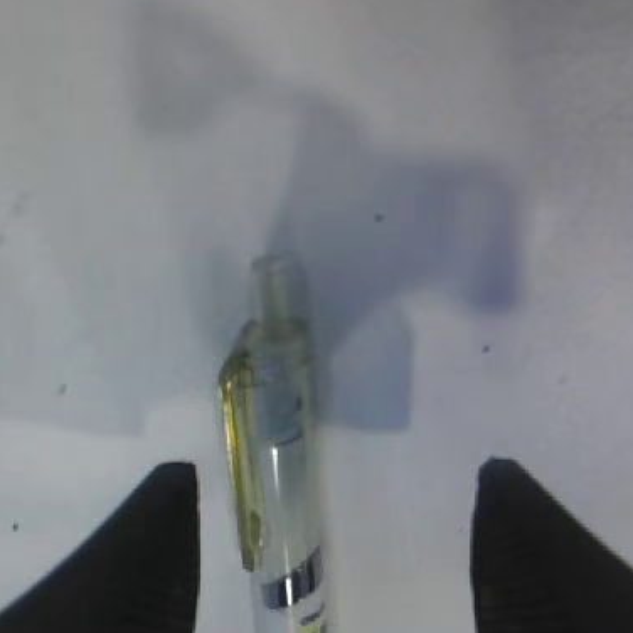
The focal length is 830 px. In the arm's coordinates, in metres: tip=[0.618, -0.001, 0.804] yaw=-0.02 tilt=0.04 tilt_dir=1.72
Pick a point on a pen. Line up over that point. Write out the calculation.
Pen: at (281, 500)
Spot straight below the gripper: (335, 435)
Offset right in the picture ≈ -0.009 m
Offset up in the picture ≈ -0.007 m
Picture right, in the arm's axes = (cos(yaw), sin(yaw)) = (cos(-0.02), sin(-0.02)) = (1.000, -0.020)
Picture up, in the arm's axes = (-sin(yaw), cos(yaw)) = (0.020, 1.000)
Move = offset right × picture right + offset up × picture up = -0.009 × (1.000, -0.020) + (-0.007) × (0.020, 1.000) = (-0.009, -0.007) m
Goal = tip + move = (0.618, -0.001) + (-0.009, -0.007) = (0.609, -0.008) m
Length of the move = √((-0.009)² + (-0.007)²) = 0.011 m
Lined up already (within 0.02 m)? 0.011 < 0.02, so yes
